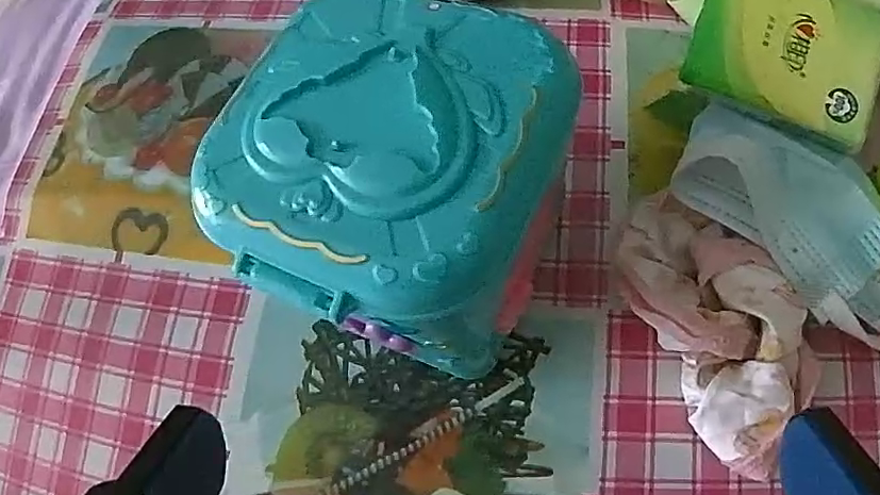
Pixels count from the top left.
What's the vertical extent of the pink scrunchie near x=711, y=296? Roughly 2.3cm
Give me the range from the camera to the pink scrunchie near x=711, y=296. Roughly 18.4cm
